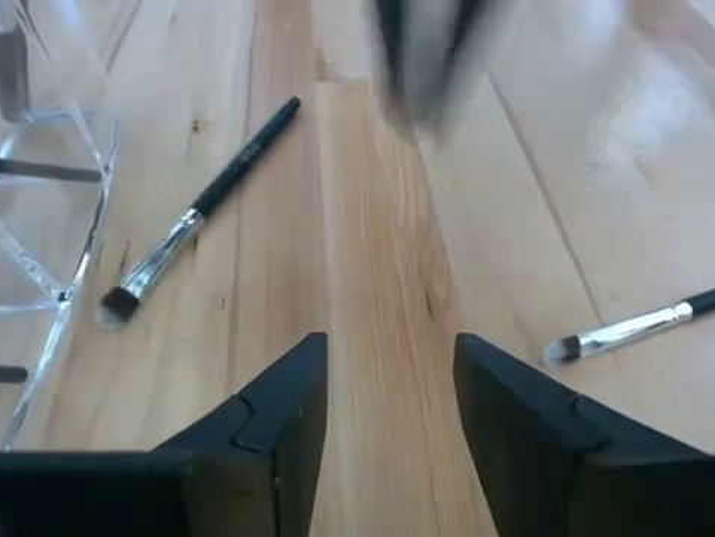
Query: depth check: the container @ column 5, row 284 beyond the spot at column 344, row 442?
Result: Yes.
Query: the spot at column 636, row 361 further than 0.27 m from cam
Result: No.
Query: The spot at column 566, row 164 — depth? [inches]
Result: 7.9
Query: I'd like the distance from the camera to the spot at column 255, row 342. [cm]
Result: 15.6
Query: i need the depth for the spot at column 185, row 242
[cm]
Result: 18.3
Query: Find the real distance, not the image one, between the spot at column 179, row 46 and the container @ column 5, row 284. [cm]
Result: 16.8
